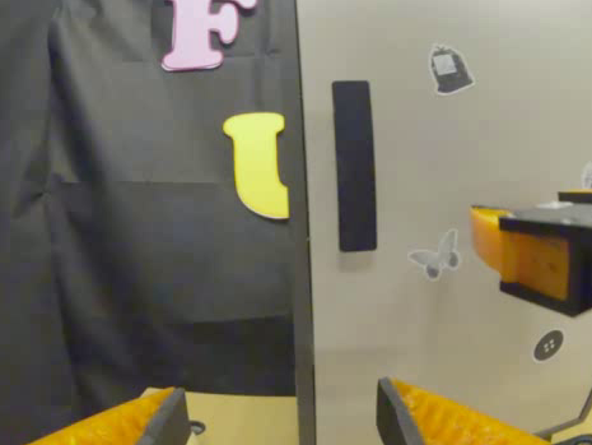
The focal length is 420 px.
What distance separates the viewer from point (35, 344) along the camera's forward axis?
35.45 inches

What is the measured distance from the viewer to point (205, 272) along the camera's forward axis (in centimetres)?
103.5

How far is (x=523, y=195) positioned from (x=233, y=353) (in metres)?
0.932

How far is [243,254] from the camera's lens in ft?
3.410

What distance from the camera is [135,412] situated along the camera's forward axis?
0.120 m

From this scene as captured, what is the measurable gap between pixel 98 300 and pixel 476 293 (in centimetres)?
99.7

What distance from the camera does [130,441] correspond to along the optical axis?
0.330 ft

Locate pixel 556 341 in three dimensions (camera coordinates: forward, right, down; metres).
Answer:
(0.374, 0.293, 0.160)

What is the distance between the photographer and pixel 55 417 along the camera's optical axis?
909mm

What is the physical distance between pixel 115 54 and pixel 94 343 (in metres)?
0.973

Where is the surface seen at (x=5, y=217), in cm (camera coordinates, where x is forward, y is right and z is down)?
(85.3, -73.9, 0.8)

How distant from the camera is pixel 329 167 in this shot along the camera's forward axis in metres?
0.336

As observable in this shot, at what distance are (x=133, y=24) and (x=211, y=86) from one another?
34.5cm

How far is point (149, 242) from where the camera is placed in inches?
40.08

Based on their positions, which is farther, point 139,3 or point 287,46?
point 139,3

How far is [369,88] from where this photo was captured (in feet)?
1.076

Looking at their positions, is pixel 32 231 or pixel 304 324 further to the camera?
pixel 32 231

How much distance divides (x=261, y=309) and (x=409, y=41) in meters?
0.880

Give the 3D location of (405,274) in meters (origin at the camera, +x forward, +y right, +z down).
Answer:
(0.353, 0.098, 0.054)

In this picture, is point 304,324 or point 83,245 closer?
point 304,324

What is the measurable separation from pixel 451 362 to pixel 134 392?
104.2 centimetres
